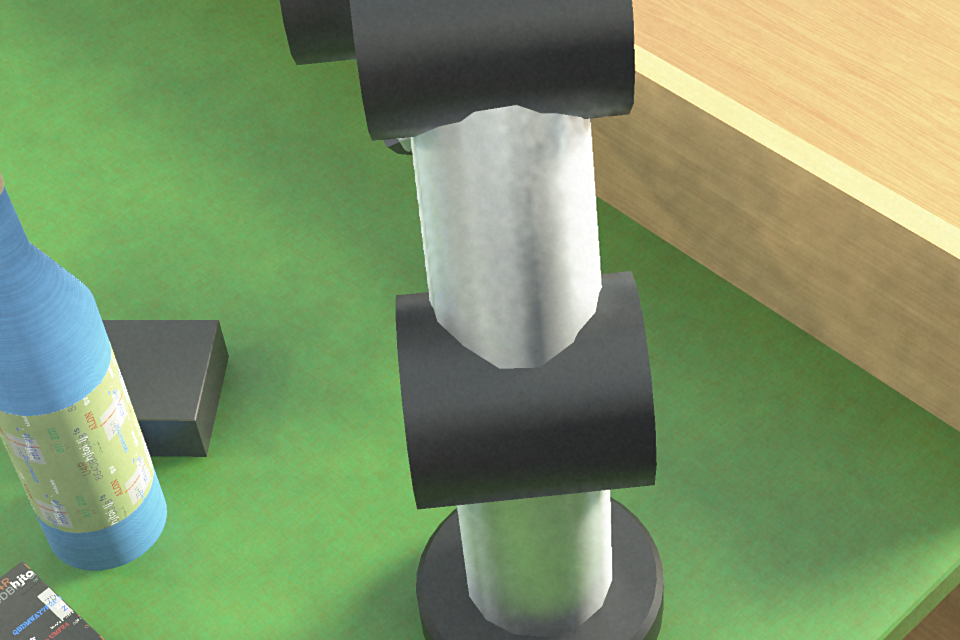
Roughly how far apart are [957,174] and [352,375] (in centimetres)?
153.2

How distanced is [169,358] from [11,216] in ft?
0.82

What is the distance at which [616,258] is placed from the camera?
1.17 metres

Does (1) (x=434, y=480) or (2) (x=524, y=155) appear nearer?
(2) (x=524, y=155)

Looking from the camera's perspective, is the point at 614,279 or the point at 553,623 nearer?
the point at 614,279

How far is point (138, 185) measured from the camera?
125.8cm

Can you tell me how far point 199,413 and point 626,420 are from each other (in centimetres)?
37.1

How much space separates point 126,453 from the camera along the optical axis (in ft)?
3.17

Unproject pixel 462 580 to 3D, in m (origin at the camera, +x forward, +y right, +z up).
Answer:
(0.951, -0.010, -0.150)

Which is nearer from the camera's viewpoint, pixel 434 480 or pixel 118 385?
pixel 434 480

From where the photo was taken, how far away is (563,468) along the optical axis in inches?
31.15

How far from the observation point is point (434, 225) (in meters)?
0.77

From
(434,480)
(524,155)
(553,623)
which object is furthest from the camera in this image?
(553,623)

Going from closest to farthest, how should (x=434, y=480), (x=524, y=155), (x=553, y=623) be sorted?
(x=524, y=155) → (x=434, y=480) → (x=553, y=623)

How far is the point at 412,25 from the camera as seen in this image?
0.69 meters

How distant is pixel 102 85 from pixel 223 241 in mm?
225

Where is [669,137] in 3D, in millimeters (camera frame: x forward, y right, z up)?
(1104, 127, 122)

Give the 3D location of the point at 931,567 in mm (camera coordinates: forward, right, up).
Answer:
(975, 267, -147)

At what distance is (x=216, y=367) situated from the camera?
1.10m

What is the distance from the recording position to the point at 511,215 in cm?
74.4

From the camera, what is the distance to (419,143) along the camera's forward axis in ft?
2.47

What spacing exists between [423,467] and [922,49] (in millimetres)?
2020

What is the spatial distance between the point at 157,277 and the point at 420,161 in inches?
18.90
